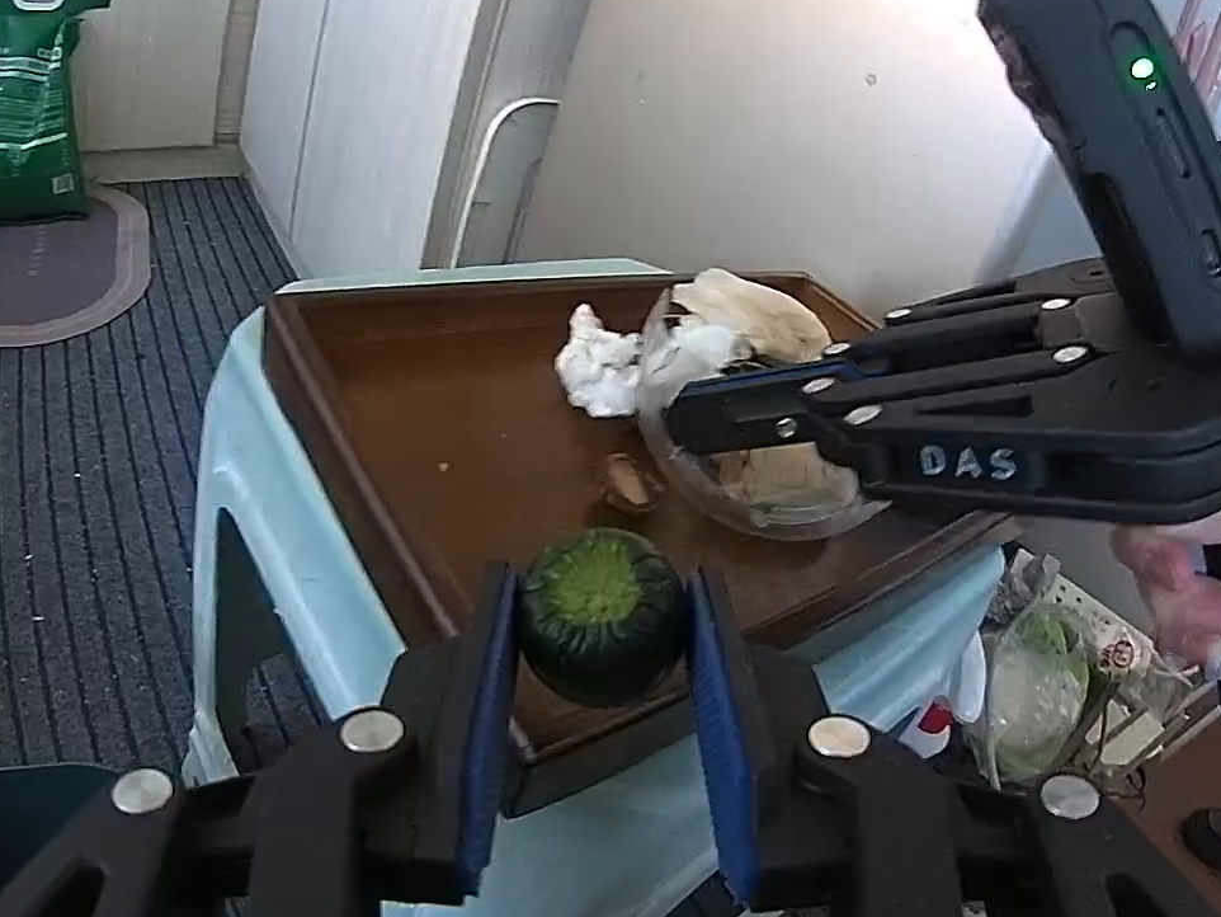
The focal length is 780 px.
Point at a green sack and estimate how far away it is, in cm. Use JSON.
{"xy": [12, 128], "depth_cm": 94.4}
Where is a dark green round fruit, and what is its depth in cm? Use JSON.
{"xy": [597, 598], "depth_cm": 11.0}
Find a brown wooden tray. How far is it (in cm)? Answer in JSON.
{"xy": [449, 448], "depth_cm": 22.8}
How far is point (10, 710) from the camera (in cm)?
45.9
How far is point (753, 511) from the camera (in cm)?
22.5
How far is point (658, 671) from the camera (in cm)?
11.1
